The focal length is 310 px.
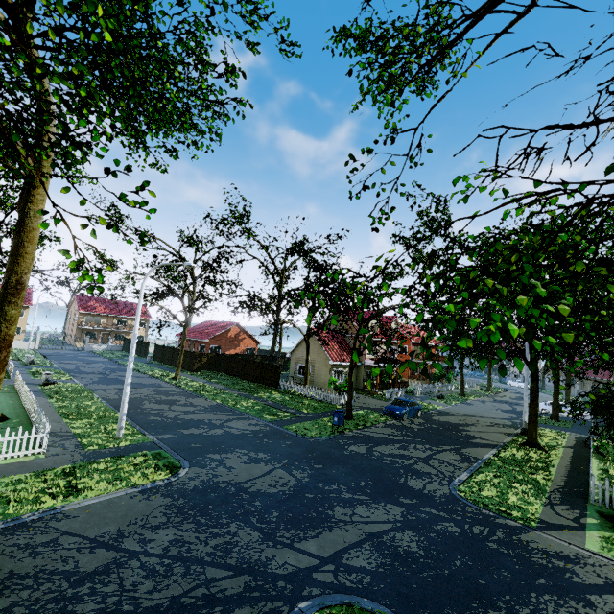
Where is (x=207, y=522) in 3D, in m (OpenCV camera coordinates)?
(-2.89, 6.26, 8.92)

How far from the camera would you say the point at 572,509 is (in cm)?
1183

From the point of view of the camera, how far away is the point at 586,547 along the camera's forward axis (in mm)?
9531

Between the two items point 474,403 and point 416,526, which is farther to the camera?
point 474,403

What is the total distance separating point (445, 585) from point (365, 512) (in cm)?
319

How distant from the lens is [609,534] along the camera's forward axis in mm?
10344

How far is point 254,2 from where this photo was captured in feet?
46.7

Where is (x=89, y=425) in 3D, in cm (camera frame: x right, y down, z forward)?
(-1114, 608, 1574)

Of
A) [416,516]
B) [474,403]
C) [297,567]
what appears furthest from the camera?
[474,403]

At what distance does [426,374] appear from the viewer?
351cm

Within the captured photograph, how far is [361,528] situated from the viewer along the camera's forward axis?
369 inches

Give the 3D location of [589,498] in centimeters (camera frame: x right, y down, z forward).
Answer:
(1194, 809, 1297)

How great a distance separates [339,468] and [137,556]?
843 cm

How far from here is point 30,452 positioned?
38.7 feet

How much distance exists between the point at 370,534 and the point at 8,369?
3355 cm

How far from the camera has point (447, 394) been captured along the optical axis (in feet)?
133

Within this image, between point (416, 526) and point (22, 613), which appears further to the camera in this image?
point (416, 526)

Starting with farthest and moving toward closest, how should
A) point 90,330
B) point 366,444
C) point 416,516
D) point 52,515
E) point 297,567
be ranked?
1. point 90,330
2. point 366,444
3. point 416,516
4. point 52,515
5. point 297,567

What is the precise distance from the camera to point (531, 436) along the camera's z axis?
776 inches

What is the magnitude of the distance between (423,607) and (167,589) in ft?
18.2

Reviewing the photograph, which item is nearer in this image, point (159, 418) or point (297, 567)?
point (297, 567)

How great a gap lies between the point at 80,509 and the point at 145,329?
6568 cm

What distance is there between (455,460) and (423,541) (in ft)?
28.0
